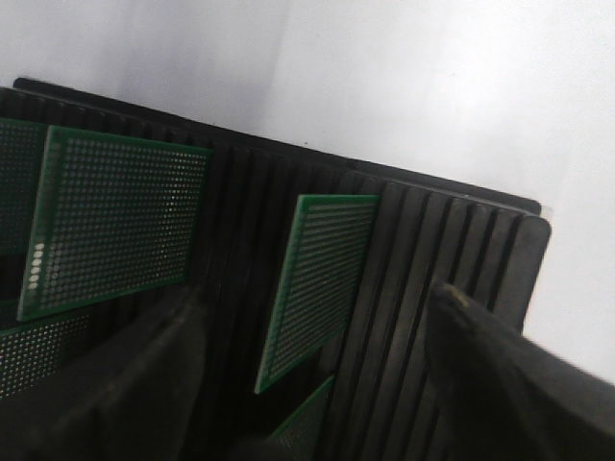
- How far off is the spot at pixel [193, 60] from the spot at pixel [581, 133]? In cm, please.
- roughly 19.3 centimetres
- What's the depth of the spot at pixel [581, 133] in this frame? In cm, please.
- Approximately 22.5 centimetres.
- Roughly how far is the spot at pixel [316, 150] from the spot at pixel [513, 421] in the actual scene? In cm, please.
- ~17.3 centimetres
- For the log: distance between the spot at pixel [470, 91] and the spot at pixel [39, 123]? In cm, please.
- Roughly 19.8 centimetres.
